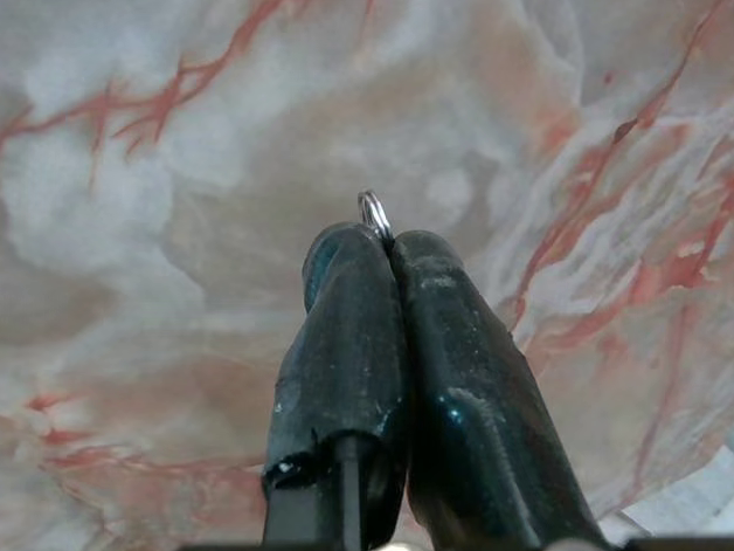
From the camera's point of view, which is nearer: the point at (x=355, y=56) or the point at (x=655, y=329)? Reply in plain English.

The point at (x=355, y=56) is closer to the camera.

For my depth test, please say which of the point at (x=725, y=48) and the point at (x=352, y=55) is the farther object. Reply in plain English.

The point at (x=725, y=48) lies farther out.

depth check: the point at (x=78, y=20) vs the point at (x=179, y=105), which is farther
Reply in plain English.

That would be the point at (x=179, y=105).

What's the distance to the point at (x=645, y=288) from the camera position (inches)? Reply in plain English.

Around 12.8 inches.

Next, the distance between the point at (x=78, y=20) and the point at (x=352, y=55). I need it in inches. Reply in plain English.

About 3.6 inches, straight-line.

